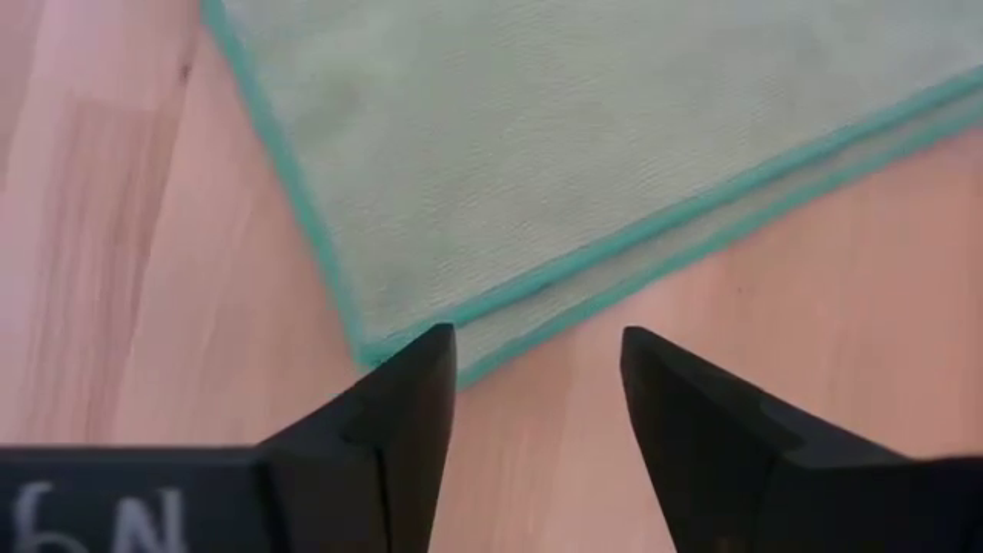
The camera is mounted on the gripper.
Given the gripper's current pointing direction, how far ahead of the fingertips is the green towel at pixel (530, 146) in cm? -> Around 9.3 centimetres forward.
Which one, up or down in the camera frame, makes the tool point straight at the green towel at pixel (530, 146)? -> Go up.
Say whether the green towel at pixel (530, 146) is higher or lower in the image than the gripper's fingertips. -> In the image, the green towel at pixel (530, 146) appears higher than the gripper's fingertips.
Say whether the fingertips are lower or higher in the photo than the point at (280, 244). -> The fingertips are lower in the photo.
